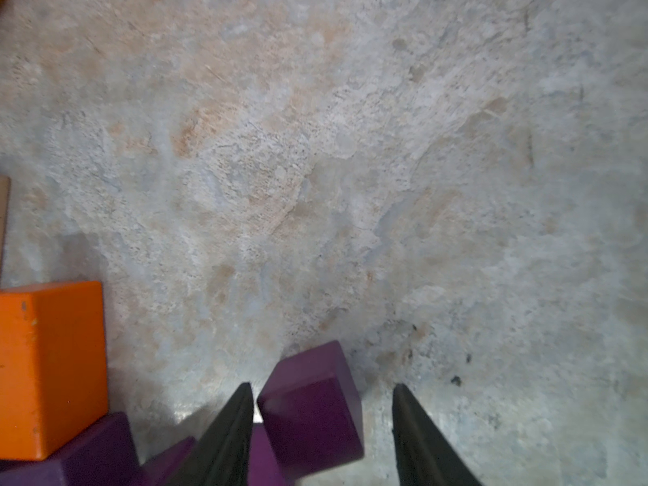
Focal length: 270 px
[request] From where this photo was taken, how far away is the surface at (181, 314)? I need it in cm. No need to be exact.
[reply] 13 centimetres
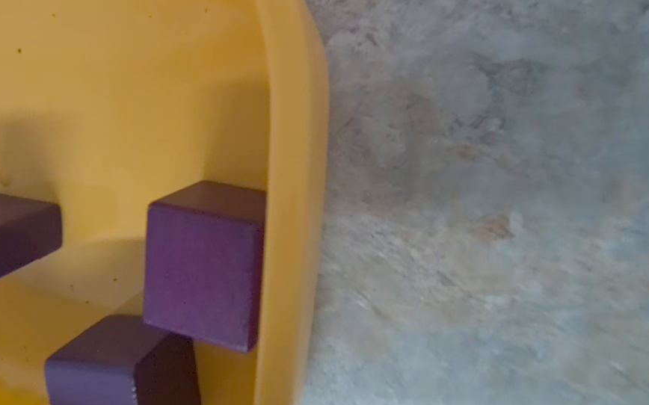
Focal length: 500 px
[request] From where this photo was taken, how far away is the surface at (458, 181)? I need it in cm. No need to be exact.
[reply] 12 centimetres
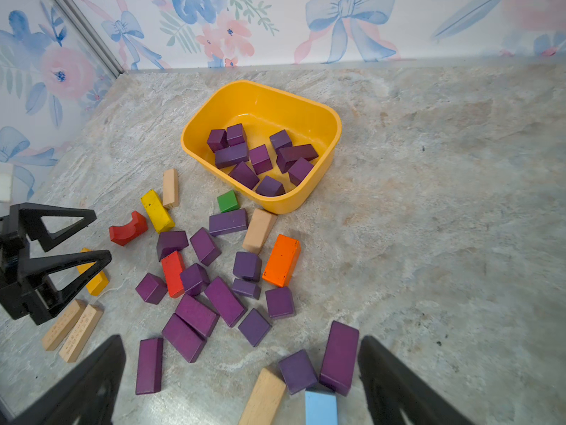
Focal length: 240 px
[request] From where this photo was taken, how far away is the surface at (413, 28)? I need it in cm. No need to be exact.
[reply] 41 centimetres
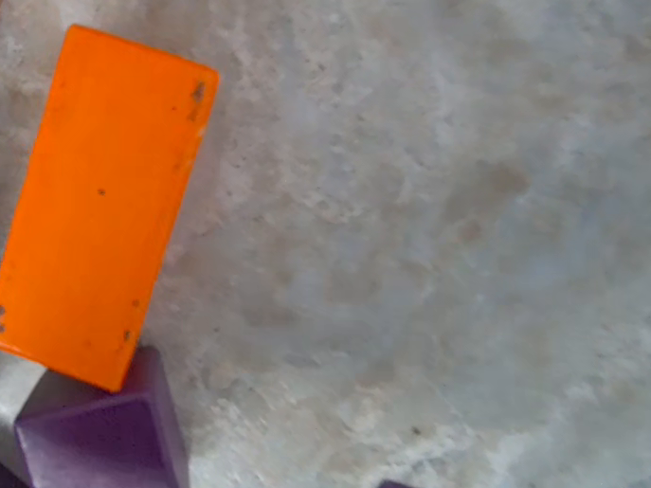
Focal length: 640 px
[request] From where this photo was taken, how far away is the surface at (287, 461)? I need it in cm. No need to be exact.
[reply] 15 centimetres
